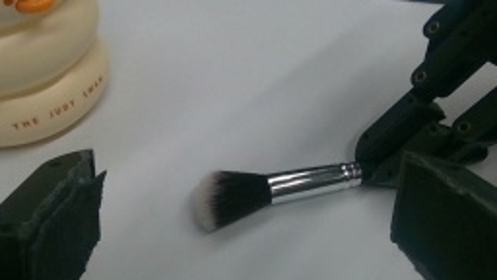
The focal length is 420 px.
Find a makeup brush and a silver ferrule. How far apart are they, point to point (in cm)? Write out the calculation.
Makeup brush: at (233, 193), depth ≈ 18.7 cm
Silver ferrule: at (296, 183), depth ≈ 19.4 cm
Offset across the image ≈ 2.9 cm
Depth offset = 19.4 - 18.7 = 0.7 cm
Distance = √(offset across the image² + depth offset²) = √(2.9² + 0.7²) = 3.0 cm
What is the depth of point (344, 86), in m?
0.260
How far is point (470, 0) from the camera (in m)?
0.179
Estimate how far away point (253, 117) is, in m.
0.241
